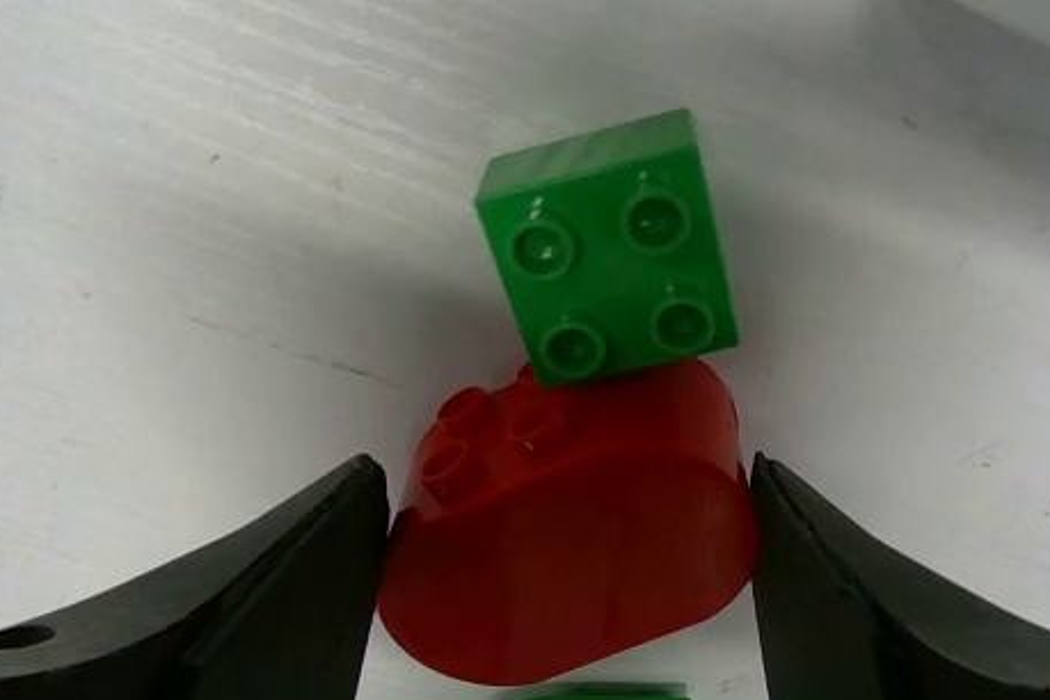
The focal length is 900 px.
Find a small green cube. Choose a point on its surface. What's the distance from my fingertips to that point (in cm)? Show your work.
Where the fingertips would meet: at (568, 479), depth ≈ 14.9 cm
Small green cube: at (598, 218), depth ≈ 12.3 cm
Ahead = object depth − fingertip depth = 12.3 − 14.9 = -2.6 cm
Right of the fingertips ≈ 0.5 cm
Down from the fingertips ≈ -3.9 cm
Total distance = √(ahead² + right² + down²) = √((-2.6)² + 0.5² + (-3.9)²) = 4.7 cm
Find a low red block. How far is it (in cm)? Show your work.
Pixel: (573, 527)
Edge pixels: (390, 550), (746, 488)
Apparent size = √((746 − 390)² + (550 − 488)²) = 361 px
Actual size ≈ 5.5 cm
Depth = focal length × actual size ÷ apparent size = 900 × 5.5 ÷ 361 = 13.7 cm
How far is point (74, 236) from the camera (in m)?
0.144
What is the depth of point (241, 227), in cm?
14.3
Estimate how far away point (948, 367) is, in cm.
15.5
